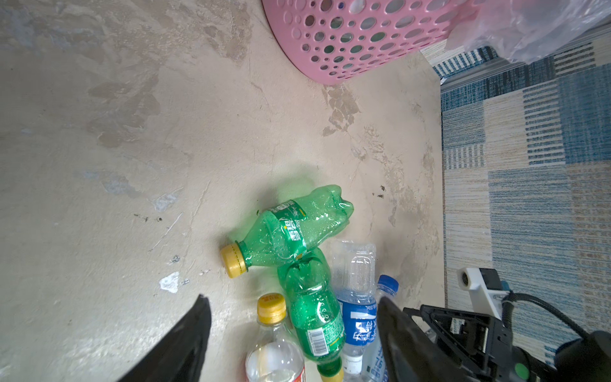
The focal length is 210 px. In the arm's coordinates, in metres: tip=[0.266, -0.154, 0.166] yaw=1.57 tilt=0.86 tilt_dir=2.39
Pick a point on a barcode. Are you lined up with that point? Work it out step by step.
Barcode: at (315, 335)
Spot straight below the gripper: (194, 256)
Error right in the image: about 0.114 m
Error up in the image: about -0.085 m
Image right, in the arm's axes = (cos(yaw), sin(yaw)) = (cos(1.57), sin(1.57)) = (0.001, 1.000)
Image up, in the arm's axes = (-sin(yaw), cos(yaw)) = (-1.000, 0.001)
Move = error right * image right + error up * image up = 0.114 * (0.001, 1.000) + (-0.085) * (-1.000, 0.001) = (0.085, 0.114) m
Target = tip + move = (0.266, -0.154) + (0.085, 0.114) = (0.351, -0.040) m
Distance to move = sqrt(0.085^2 + 0.114^2) = 0.142 m
Lined up (within 0.02 m)? 0.142 >= 0.02, so no
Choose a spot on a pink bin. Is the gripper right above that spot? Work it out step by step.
Pink bin: at (338, 37)
Spot straight below the gripper: (194, 256)
Error right in the image: about 0.114 m
Error up in the image: about 0.220 m
Image right, in the arm's axes = (cos(yaw), sin(yaw)) = (cos(1.57), sin(1.57)) = (0.001, 1.000)
Image up, in the arm's axes = (-sin(yaw), cos(yaw)) = (-1.000, 0.001)
Move = error right * image right + error up * image up = 0.114 * (0.001, 1.000) + 0.220 * (-1.000, 0.001) = (-0.220, 0.114) m
Target = tip + move = (0.266, -0.154) + (-0.220, 0.114) = (0.046, -0.040) m
Distance to move = sqrt((-0.220)^2 + 0.114^2) = 0.248 m
Lined up (within 0.02 m)? 0.248 >= 0.02, so no
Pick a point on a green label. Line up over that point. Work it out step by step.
Green label: at (289, 212)
Spot straight below the gripper: (194, 256)
Error right in the image: about 0.080 m
Error up in the image: about 0.039 m
Image right, in the arm's axes = (cos(yaw), sin(yaw)) = (cos(1.57), sin(1.57)) = (0.001, 1.000)
Image up, in the arm's axes = (-sin(yaw), cos(yaw)) = (-1.000, 0.001)
Move = error right * image right + error up * image up = 0.080 * (0.001, 1.000) + 0.039 * (-1.000, 0.001) = (-0.039, 0.080) m
Target = tip + move = (0.266, -0.154) + (-0.039, 0.080) = (0.227, -0.074) m
Distance to move = sqrt((-0.039)^2 + 0.080^2) = 0.089 m
Lined up before the move (within 0.02 m)? 0.089 >= 0.02, so no
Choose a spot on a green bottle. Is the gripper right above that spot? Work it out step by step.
Green bottle: at (304, 276)
Spot straight below the gripper: (194, 256)
Error right in the image: about 0.099 m
Error up in the image: about -0.025 m
Image right, in the arm's axes = (cos(yaw), sin(yaw)) = (cos(1.57), sin(1.57)) = (0.001, 1.000)
Image up, in the arm's axes = (-sin(yaw), cos(yaw)) = (-1.000, 0.001)
Move = error right * image right + error up * image up = 0.099 * (0.001, 1.000) + (-0.025) * (-1.000, 0.001) = (0.025, 0.099) m
Target = tip + move = (0.266, -0.154) + (0.025, 0.099) = (0.291, -0.055) m
Distance to move = sqrt(0.025^2 + 0.099^2) = 0.102 m
Lined up (within 0.02 m)? 0.102 >= 0.02, so no
